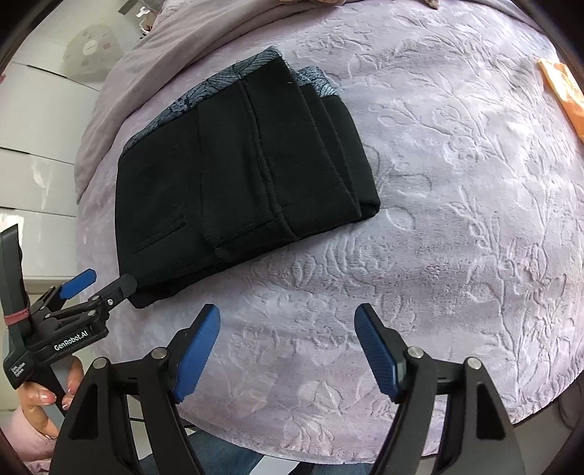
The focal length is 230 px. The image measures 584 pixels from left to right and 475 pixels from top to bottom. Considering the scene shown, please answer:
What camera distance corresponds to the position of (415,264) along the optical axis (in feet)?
0.424

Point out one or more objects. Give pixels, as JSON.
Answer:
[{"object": "orange cloth", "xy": [564, 99]}, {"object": "fan", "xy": [89, 46]}]

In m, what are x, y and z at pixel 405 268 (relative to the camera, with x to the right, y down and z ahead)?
(0.077, 0.013, 0.132)

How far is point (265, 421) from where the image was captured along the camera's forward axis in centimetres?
14.6

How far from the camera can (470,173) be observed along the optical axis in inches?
4.55

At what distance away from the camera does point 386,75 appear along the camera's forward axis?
5.66 inches

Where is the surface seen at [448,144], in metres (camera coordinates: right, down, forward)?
(0.122, -0.080, 0.124)

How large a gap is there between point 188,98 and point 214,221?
0.416ft

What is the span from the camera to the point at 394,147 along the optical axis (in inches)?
5.62

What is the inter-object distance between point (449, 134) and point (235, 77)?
7.04 inches

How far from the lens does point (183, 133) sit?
6.26 inches

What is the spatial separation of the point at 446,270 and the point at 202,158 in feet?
0.624

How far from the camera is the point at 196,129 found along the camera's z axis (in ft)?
0.506

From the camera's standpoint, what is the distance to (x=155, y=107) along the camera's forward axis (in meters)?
0.253

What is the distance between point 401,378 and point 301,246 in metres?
0.117
